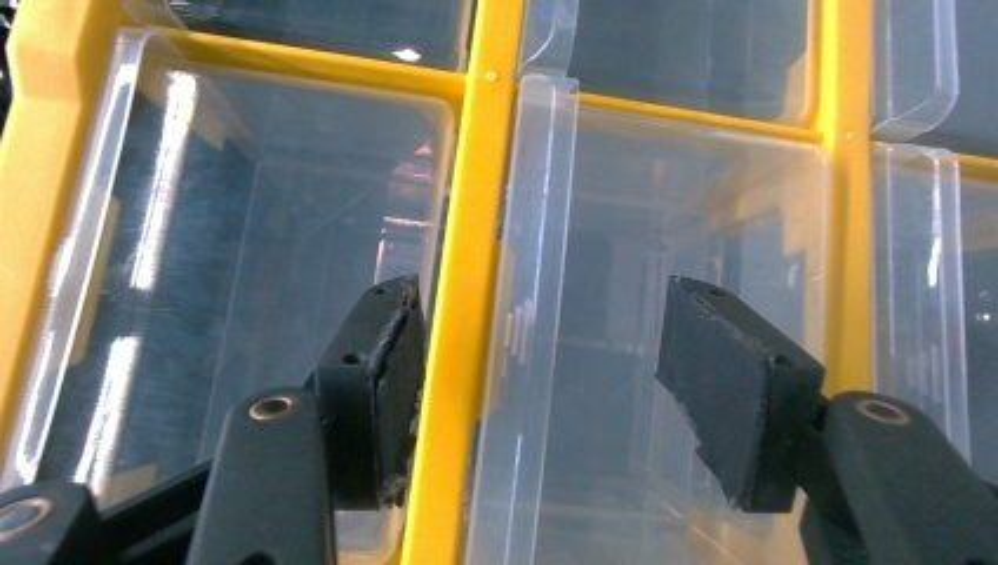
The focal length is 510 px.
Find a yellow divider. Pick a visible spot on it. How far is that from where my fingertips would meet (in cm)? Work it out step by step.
Where the fingertips would meet: at (542, 316), depth ~ 11.4 cm
Yellow divider: at (471, 293), depth ~ 12.0 cm
Forward = object depth - fingertip depth = 12.0 - 11.4 = 0.6 cm
Right of the fingertips ~ -1.6 cm
Down from the fingertips ~ -0.5 cm
Straight-line distance = sqrt(forward**2 + right**2 + down**2) = sqrt(0.6**2 + (-1.6)**2 + (-0.5)**2) = 1.8 cm
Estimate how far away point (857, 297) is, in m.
0.127
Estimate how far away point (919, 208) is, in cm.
12.7
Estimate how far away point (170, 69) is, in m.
0.122
